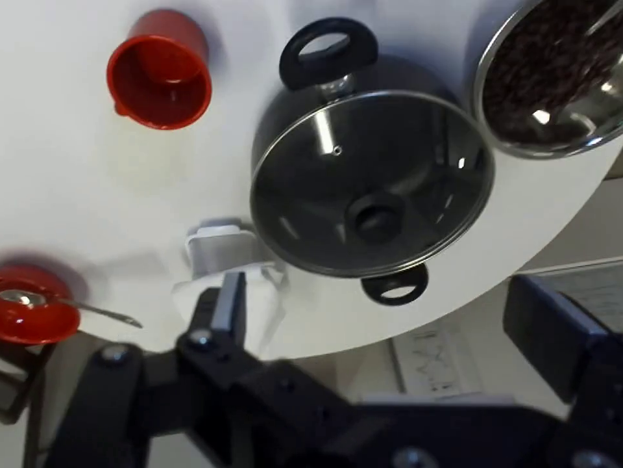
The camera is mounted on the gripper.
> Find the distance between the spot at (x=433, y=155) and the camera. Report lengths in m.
0.507m.
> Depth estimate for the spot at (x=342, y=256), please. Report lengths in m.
0.589m.
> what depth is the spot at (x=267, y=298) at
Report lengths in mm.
620mm.
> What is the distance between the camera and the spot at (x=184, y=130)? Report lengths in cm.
54.0cm.
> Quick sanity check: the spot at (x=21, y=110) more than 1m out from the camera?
No.
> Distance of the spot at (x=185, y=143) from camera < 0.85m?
Yes.
